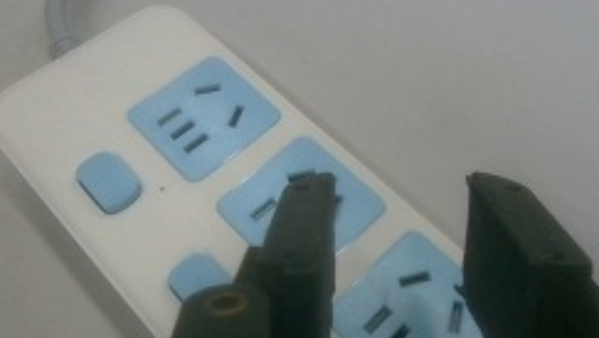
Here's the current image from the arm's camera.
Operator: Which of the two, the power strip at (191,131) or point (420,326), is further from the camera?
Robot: power strip at (191,131)
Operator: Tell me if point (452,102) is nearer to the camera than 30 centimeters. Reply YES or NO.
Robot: YES
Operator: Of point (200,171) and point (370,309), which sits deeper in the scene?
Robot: point (200,171)
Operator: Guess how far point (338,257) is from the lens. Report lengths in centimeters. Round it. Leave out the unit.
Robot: 14
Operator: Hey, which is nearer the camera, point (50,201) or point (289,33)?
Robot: point (50,201)
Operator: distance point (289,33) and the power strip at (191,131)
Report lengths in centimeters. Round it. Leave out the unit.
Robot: 8
